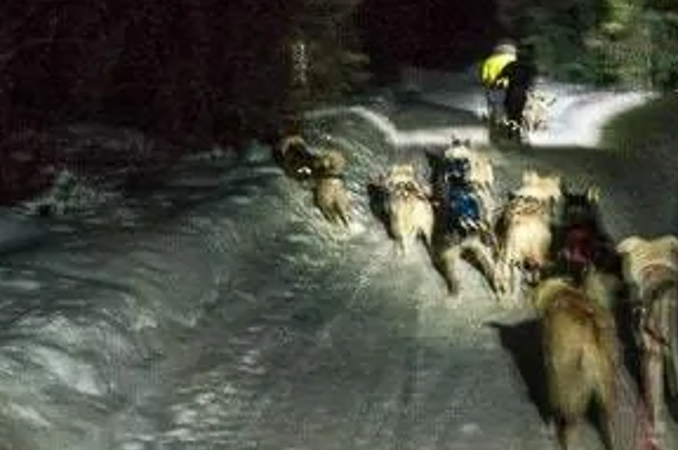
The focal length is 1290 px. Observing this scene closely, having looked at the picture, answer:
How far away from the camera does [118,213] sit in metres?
14.0

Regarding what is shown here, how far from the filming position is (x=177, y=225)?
42.5 feet

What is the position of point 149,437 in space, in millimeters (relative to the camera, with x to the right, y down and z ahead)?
(-1161, 1295, 8130)

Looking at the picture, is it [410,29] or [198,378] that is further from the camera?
[410,29]

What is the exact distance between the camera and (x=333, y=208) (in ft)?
51.5

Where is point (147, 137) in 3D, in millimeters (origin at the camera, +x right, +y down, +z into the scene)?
(-3406, -1558, 23059)

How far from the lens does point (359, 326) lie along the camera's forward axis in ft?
36.1

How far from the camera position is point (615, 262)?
391 inches

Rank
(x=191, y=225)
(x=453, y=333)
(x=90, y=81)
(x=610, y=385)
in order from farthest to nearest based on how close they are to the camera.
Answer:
(x=90, y=81) > (x=191, y=225) > (x=453, y=333) > (x=610, y=385)

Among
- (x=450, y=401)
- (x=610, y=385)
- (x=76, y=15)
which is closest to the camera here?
(x=610, y=385)

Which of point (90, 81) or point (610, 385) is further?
point (90, 81)

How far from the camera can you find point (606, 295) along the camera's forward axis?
30.4 feet

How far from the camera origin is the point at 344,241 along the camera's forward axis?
15.1 m

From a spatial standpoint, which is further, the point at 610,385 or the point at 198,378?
the point at 198,378

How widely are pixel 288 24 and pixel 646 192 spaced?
9.60 m

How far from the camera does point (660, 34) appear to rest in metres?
37.0

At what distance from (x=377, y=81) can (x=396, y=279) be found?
37.8m

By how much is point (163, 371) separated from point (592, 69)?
3233 cm

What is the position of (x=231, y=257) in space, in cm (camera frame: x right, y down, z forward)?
(-106, 32, 1289)

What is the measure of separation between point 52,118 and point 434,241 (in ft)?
37.0

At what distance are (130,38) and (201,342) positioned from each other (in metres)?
14.6

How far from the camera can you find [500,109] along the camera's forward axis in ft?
76.5

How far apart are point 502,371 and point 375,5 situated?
48.8 meters
